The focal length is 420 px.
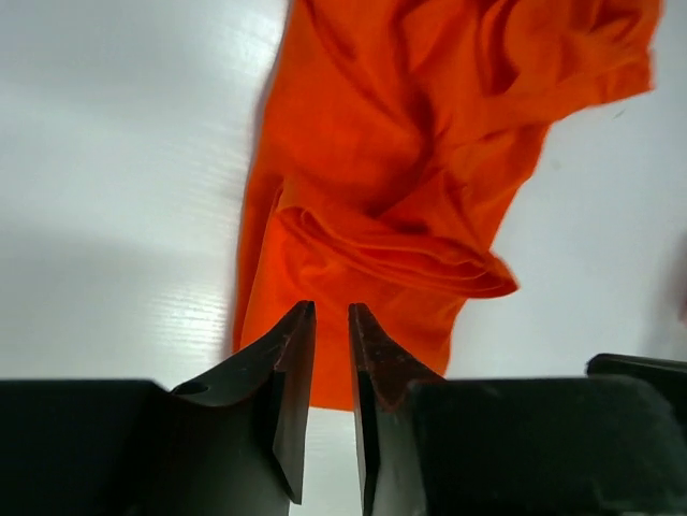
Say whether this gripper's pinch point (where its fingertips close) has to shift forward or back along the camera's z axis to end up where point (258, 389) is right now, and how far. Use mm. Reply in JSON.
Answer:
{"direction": "back", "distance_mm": 78}

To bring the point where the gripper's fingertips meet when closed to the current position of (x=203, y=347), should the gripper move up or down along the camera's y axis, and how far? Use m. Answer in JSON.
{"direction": "down", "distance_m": 0.037}

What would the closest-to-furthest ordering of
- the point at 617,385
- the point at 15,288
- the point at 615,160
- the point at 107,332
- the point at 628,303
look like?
1. the point at 617,385
2. the point at 15,288
3. the point at 107,332
4. the point at 615,160
5. the point at 628,303

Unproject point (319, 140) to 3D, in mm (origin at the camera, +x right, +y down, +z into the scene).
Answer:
(-16, -71, 241)

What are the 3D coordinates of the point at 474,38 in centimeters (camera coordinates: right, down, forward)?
(7.3, -12.8, 23.7)

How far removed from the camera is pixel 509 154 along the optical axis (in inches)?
11.87

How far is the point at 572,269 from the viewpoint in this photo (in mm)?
390

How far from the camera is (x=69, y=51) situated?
0.622 feet

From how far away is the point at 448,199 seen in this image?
0.248m

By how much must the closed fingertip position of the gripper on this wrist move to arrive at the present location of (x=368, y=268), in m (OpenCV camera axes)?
(0.019, -0.014, 0.106)

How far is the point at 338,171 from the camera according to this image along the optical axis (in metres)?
0.253

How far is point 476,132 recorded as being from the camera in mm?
264

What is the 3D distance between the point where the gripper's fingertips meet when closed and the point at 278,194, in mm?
106

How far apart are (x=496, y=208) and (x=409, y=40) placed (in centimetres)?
14.1

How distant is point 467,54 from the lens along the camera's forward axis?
0.784ft

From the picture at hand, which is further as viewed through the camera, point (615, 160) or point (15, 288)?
point (615, 160)

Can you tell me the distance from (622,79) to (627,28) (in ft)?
0.110

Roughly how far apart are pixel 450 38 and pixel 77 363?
281mm

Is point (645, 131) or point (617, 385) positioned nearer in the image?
point (617, 385)

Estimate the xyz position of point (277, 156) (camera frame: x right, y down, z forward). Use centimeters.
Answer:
(-3.9, -6.1, 23.7)

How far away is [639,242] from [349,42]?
0.364 meters

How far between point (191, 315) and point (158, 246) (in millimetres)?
48

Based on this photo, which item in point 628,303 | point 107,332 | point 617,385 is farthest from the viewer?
point 628,303

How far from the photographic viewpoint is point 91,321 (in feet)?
0.766

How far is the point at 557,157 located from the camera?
336 millimetres

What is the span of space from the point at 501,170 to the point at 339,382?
0.618 ft

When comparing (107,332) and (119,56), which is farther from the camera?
(107,332)
